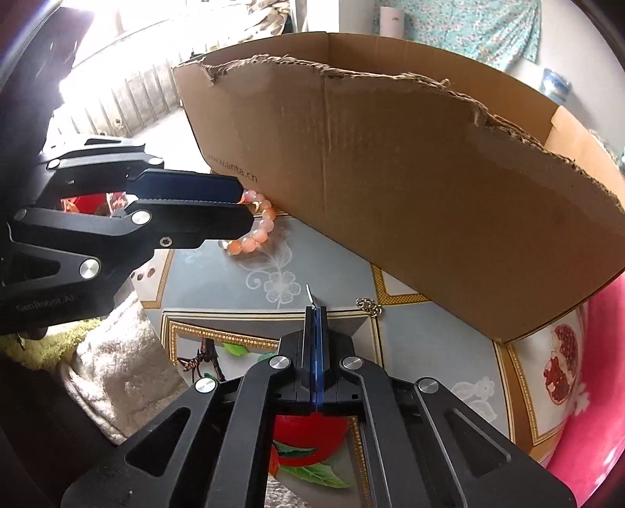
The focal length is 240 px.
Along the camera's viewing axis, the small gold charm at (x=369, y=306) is 138 millimeters out.
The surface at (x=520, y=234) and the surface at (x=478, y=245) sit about 21 millimeters from each other.
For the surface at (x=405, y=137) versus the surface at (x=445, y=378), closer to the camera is the surface at (x=405, y=137).
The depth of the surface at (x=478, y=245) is 85 millimeters.
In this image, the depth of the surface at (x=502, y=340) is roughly 111 millimeters.
